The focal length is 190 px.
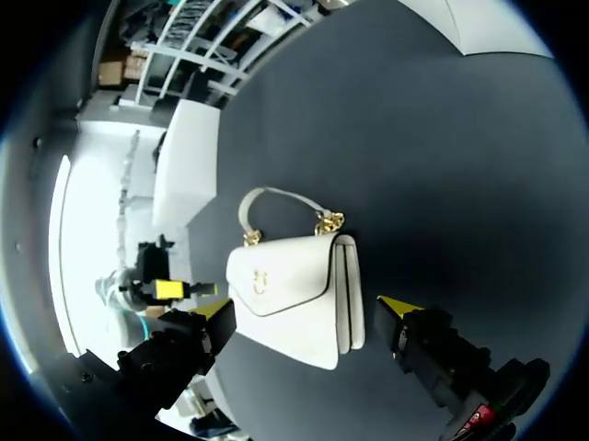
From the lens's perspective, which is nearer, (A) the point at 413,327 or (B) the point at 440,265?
(A) the point at 413,327

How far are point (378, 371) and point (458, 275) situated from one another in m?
0.142

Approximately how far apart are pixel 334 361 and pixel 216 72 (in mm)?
3529

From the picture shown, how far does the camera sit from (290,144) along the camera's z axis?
0.916ft

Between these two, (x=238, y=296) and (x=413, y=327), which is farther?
(x=238, y=296)

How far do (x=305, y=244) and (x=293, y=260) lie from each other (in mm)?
20

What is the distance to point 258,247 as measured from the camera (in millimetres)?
242

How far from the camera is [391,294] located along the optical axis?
17.4 cm

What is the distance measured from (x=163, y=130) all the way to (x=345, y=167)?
3440mm

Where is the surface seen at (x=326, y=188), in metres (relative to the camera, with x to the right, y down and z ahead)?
(0.027, -0.048, 0.233)

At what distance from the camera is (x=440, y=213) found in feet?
0.477

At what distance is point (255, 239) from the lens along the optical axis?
309 millimetres

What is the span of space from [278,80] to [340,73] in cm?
16.1

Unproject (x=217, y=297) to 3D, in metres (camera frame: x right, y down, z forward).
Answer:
(-0.228, 0.183, 0.453)

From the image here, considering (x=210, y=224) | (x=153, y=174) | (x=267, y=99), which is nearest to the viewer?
(x=267, y=99)

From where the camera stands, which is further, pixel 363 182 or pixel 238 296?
pixel 238 296

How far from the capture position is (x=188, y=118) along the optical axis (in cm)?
41.1

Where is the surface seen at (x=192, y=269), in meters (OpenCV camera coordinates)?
(-0.401, 0.151, 0.608)

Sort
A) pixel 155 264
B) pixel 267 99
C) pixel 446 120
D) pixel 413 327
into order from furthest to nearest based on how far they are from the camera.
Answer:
1. pixel 267 99
2. pixel 155 264
3. pixel 446 120
4. pixel 413 327

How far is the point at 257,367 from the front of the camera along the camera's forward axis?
337mm

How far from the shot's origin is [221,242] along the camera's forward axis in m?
0.428

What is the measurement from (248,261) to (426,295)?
0.215m

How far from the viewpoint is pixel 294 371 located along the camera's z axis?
26.0 centimetres
